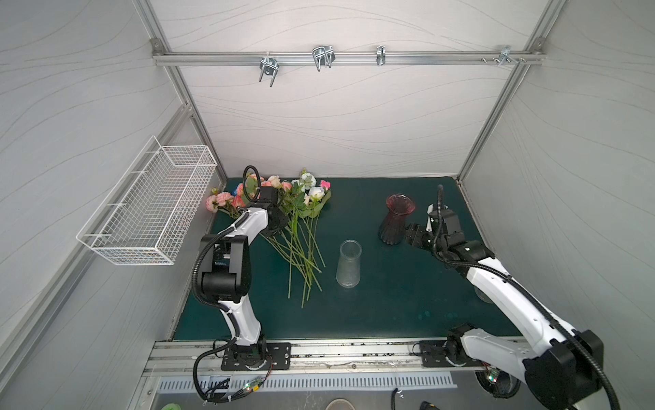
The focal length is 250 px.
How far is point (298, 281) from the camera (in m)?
0.904
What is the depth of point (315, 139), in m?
1.110
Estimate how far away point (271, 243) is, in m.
1.005
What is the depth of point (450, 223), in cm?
61.0
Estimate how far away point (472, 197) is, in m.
1.226
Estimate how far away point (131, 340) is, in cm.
68.4
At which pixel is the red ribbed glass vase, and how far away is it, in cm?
(393, 233), 95.0 cm
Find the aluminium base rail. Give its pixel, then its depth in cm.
(331, 355), 76.4 cm
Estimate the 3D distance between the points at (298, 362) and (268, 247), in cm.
41.7
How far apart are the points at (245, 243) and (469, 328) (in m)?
0.622
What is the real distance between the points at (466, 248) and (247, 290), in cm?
49.7
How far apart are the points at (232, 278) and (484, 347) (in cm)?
58.8
